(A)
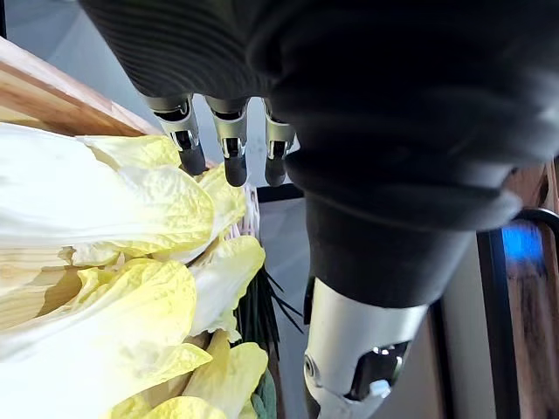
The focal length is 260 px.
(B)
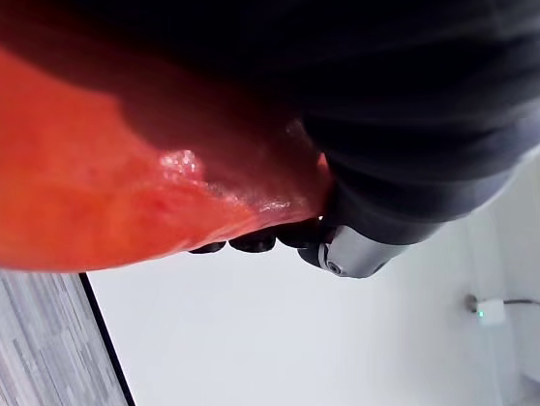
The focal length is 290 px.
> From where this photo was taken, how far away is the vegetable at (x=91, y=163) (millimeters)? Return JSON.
{"answer_mm": 77}
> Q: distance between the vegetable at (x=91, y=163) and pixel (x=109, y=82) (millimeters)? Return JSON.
{"answer_mm": 21}
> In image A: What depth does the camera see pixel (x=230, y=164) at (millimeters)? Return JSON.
{"answer_mm": 186}
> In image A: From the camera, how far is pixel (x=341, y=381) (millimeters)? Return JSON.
{"answer_mm": 80}
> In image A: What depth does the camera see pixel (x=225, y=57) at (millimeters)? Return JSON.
{"answer_mm": 69}
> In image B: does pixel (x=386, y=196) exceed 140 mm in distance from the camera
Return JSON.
{"answer": false}
